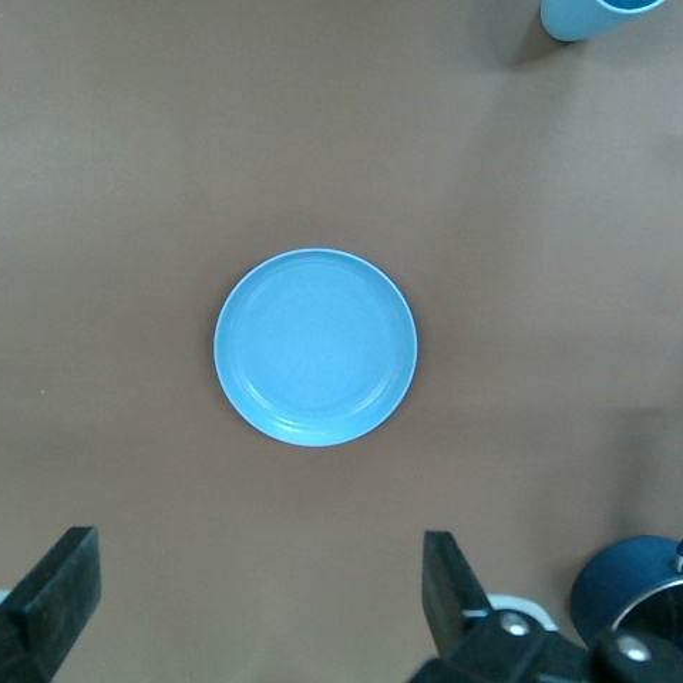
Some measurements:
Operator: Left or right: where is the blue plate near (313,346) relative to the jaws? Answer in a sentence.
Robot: For alignment with the blue plate near (313,346), the direction of travel is right.
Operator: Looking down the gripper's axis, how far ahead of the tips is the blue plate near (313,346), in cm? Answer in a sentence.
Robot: Along the gripper's pointing direction, the blue plate near (313,346) lies ahead of the fingertips by 39.3 centimeters.
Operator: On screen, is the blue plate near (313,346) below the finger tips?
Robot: No.
